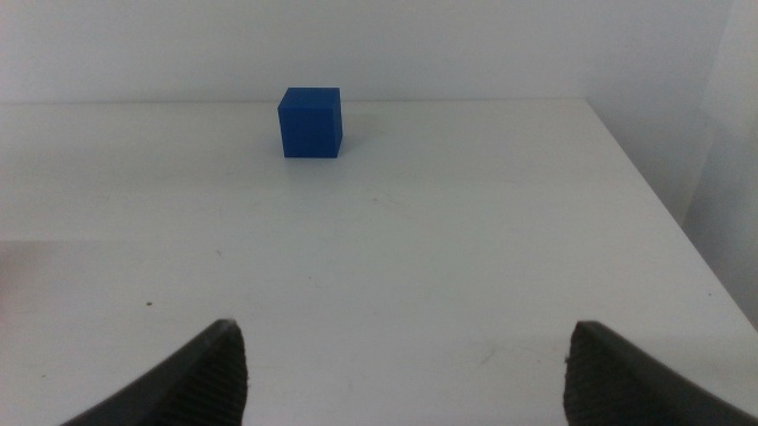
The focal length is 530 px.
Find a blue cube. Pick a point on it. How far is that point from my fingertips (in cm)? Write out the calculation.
Where the fingertips would meet: pixel (409, 354), depth ≈ 11.9 cm
Blue cube: pixel (309, 108), depth ≈ 48.7 cm
Ahead = object depth − fingertip depth = 48.7 − 11.9 = 36.8 cm
Right of the fingertips ≈ -7.0 cm
Down from the fingertips ≈ -12.6 cm
Total distance = √(ahead² + right² + down²) = √(36.8² + (-7.0)² + (-12.6)²) = 39.5 cm
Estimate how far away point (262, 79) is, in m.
0.638
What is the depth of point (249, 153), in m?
0.529
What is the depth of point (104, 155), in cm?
52.5
